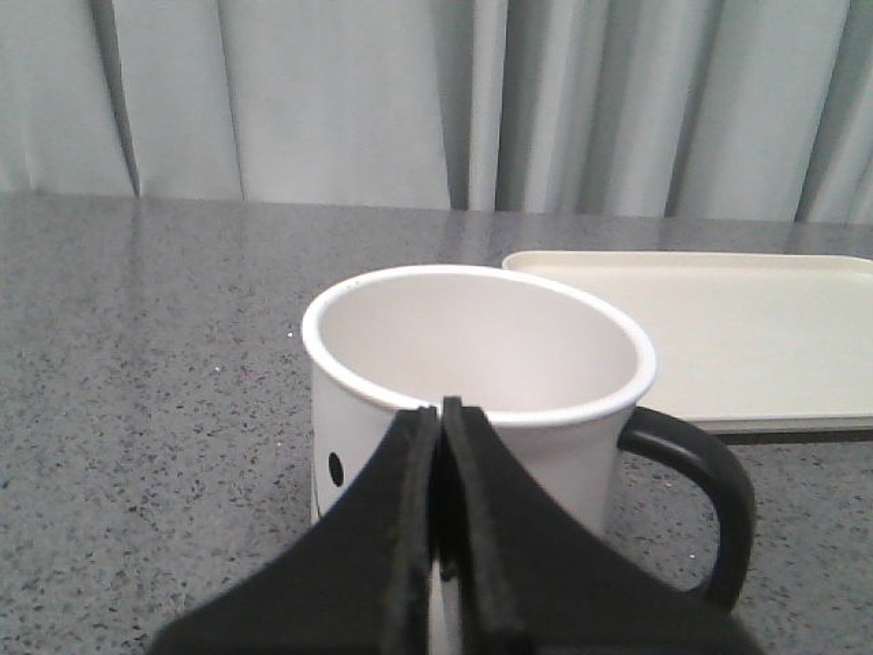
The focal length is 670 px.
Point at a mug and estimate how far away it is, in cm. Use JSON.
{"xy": [555, 365], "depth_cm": 21.2}
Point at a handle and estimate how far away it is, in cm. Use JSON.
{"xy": [664, 440], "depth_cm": 15.9}
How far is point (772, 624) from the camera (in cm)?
20.6
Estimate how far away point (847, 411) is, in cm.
30.2
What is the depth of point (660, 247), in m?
0.559
